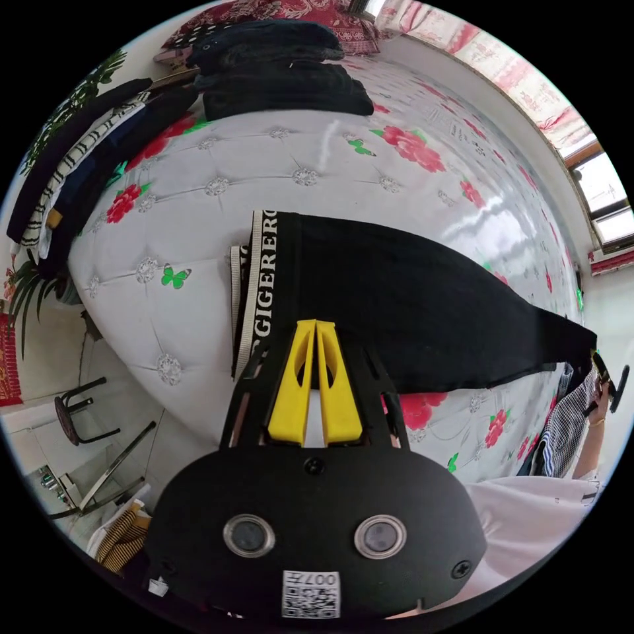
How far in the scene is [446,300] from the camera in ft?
0.783

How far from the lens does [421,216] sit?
254 mm

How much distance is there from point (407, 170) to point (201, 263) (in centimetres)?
39.7

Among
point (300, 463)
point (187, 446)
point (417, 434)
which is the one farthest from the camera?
point (417, 434)

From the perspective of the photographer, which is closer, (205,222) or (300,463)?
(300,463)

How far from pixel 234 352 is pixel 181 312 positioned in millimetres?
86

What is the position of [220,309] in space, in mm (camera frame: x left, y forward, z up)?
(115, 198, 15)

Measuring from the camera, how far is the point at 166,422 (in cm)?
17.8

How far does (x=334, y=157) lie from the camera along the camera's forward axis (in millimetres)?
242

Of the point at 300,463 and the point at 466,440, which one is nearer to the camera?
the point at 300,463

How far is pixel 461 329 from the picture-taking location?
9.40 inches

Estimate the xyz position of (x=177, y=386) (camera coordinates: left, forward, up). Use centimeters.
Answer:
(17.2, 17.8, -7.8)

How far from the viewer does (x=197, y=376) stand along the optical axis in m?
0.184

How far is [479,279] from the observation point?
258 mm

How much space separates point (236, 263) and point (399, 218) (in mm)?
245

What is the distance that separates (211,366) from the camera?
189 mm

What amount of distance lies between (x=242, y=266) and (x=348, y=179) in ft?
0.697

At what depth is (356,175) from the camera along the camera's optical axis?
0.800 feet

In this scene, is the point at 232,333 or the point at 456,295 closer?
the point at 232,333

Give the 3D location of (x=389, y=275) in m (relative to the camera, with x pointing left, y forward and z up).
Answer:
(-0.091, 0.224, 0.060)

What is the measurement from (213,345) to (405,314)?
0.776ft

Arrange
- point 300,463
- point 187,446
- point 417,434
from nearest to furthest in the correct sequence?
point 300,463
point 187,446
point 417,434

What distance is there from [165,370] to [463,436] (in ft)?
1.567
